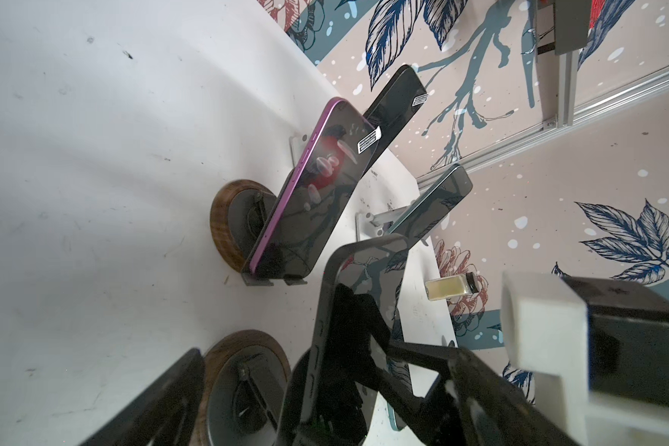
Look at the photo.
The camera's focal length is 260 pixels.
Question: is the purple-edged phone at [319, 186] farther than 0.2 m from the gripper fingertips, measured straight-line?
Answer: Nope

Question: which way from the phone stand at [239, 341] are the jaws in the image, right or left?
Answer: Right

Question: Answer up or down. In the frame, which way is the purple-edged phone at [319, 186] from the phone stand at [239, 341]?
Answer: Up

